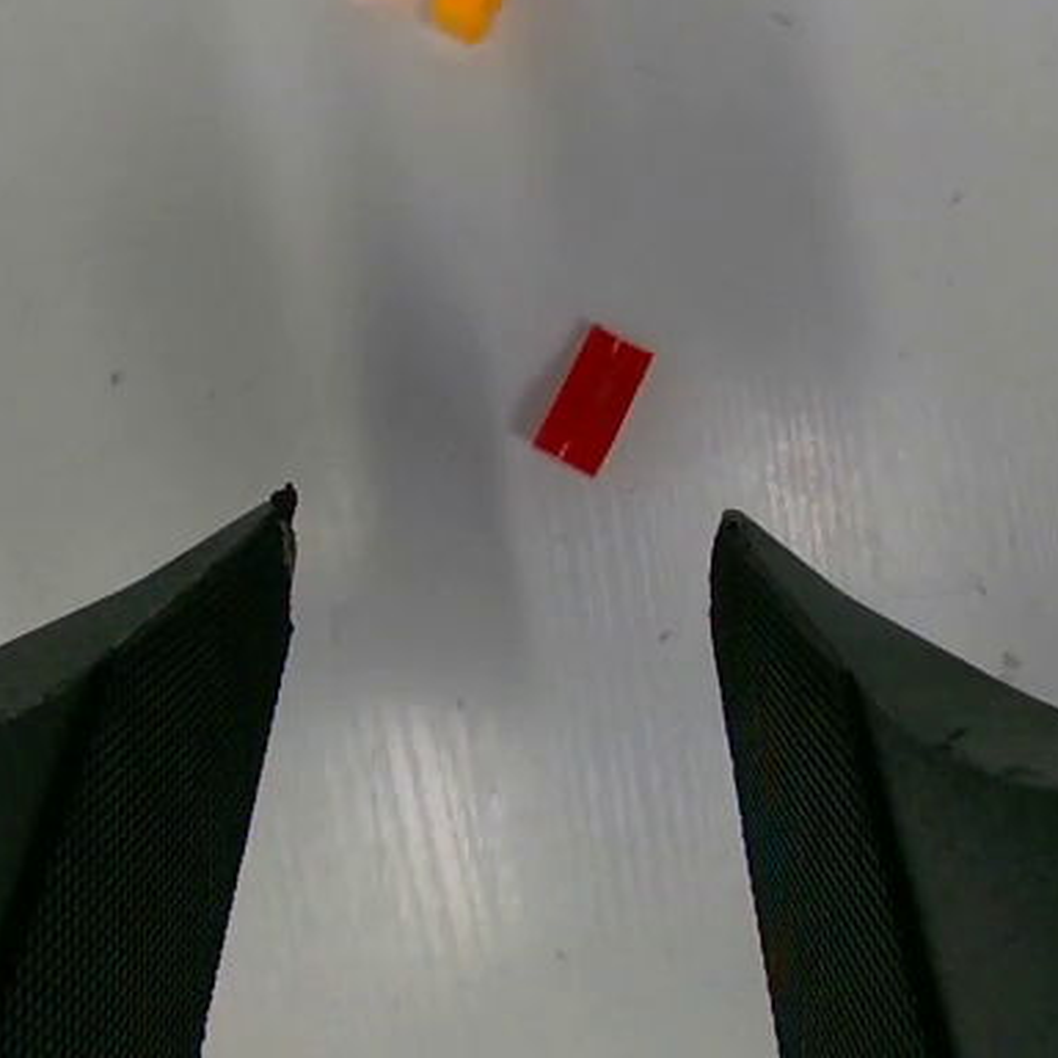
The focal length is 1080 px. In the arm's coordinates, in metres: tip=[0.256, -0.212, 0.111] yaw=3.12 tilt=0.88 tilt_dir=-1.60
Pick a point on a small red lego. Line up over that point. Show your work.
Small red lego: pixel (579, 431)
Where the gripper would land: (517, 476)
Offset right in the picture ≈ 0.015 m
Offset up in the picture ≈ 0.011 m
Picture right, in the arm's axes = (cos(yaw), sin(yaw)) = (cos(3.12), sin(3.12)) = (-1.000, 0.022)
Picture up, in the arm's axes = (-sin(yaw), cos(yaw)) = (-0.022, -1.000)
Move = offset right × picture right + offset up × picture up = 0.015 × (-1.000, 0.022) + 0.011 × (-0.022, -1.000) = (-0.015, -0.011) m
Target = tip + move = (0.256, -0.212) + (-0.015, -0.011) = (0.241, -0.223) m
Distance to move = √((-0.015)² + (-0.011)²) = 0.019 m
Lined up before the move (within 0.02 m)? 0.019 < 0.02, so yes
